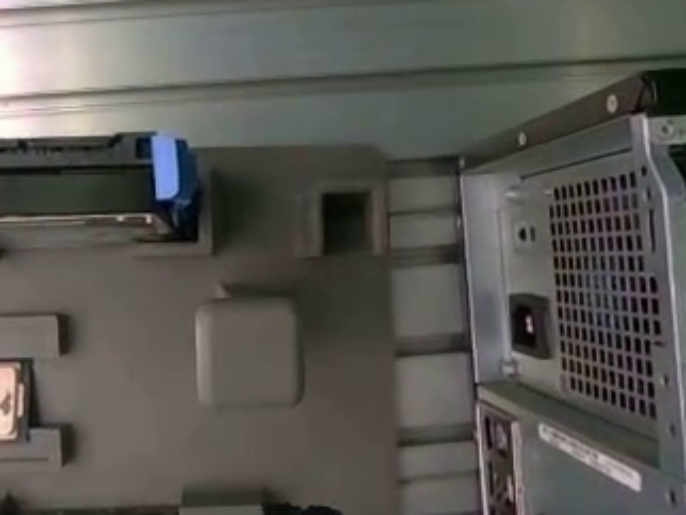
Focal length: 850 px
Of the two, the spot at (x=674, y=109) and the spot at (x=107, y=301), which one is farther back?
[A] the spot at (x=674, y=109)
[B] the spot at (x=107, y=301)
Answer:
B
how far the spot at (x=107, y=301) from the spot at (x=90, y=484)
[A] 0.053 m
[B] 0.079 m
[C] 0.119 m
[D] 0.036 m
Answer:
B
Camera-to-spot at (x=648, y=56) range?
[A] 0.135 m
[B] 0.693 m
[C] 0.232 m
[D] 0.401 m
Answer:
D
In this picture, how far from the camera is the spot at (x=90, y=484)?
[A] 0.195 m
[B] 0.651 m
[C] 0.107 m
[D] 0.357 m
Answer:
D
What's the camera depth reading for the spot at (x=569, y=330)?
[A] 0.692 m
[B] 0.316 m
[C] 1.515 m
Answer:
B
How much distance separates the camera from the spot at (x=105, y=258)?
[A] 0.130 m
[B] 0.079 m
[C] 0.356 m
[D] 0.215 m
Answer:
C
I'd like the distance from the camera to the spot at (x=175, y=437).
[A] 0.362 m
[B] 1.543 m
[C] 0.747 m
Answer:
A
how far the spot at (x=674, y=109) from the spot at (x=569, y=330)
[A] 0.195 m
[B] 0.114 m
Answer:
B
